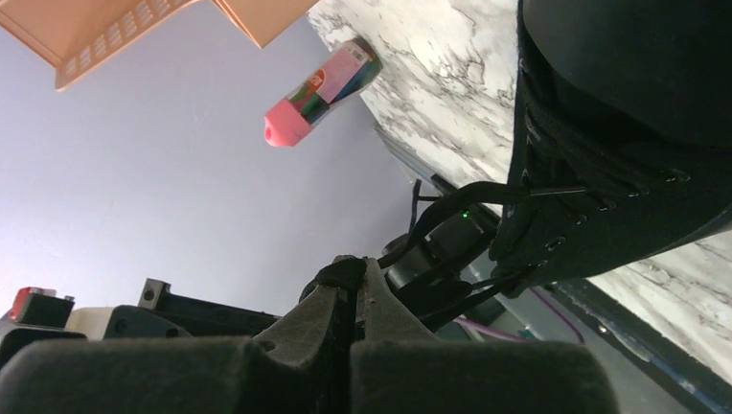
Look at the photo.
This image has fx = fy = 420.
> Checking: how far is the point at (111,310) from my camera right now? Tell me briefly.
Roughly 9.6 in.
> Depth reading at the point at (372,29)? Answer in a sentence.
Its depth is about 14.0 in.
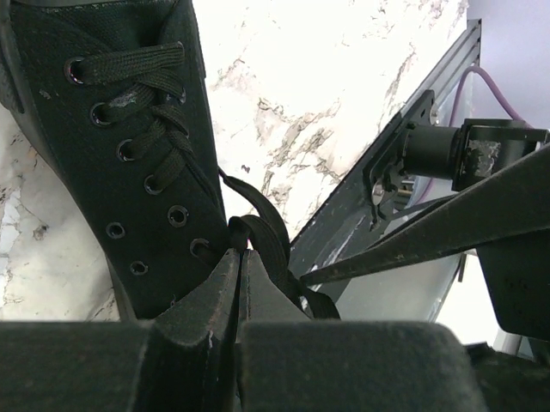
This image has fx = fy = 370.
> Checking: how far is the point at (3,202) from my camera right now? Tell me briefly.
Roughly 6.0 in.
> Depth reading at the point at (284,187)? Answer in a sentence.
Its depth is about 12.0 in.
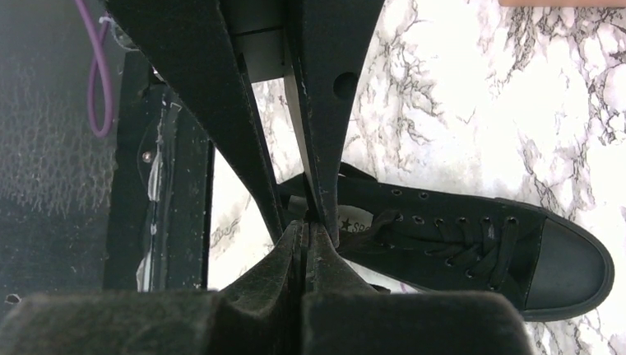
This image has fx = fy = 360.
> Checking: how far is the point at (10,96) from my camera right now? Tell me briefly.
Roughly 19.6 in.
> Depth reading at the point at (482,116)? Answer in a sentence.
Its depth is about 12.0 in.
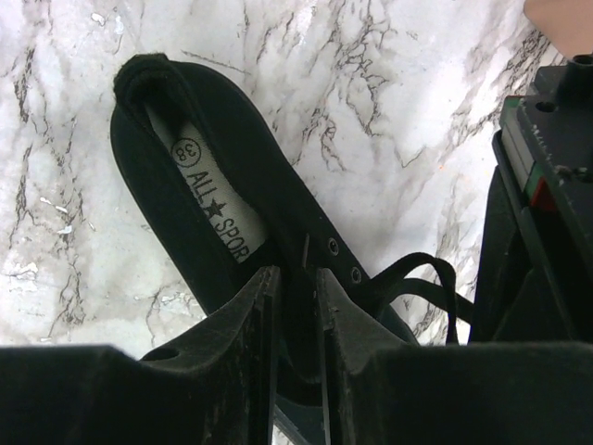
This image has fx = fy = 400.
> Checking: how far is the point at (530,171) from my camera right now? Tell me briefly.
Roughly 2.8 in.
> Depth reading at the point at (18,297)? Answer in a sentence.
Its depth is about 7.5 in.
